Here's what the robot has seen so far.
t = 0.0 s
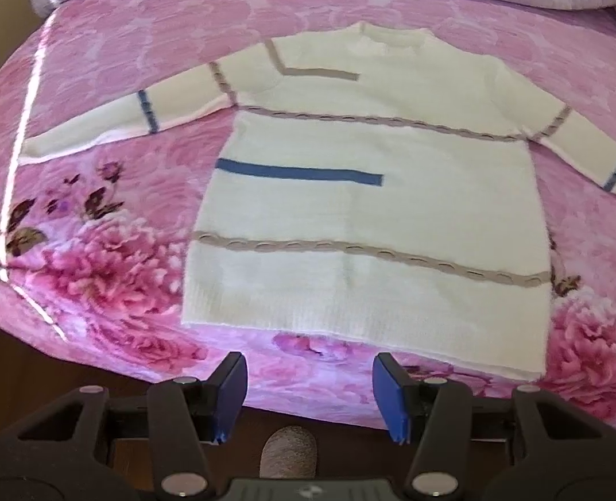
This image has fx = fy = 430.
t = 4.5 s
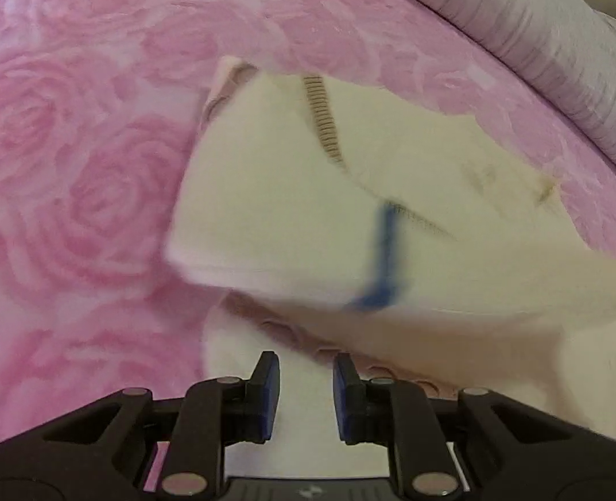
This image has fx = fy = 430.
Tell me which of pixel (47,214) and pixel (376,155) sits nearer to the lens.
pixel (47,214)
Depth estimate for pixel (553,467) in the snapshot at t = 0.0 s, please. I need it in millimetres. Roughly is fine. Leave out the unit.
58
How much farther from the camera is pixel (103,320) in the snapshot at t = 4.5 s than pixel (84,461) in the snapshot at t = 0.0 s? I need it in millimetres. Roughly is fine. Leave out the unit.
135
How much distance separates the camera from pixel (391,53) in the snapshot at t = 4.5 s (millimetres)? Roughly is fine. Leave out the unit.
403
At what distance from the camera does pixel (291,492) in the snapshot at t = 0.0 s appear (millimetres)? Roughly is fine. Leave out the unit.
60
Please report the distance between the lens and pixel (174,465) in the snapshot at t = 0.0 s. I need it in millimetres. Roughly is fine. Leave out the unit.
65
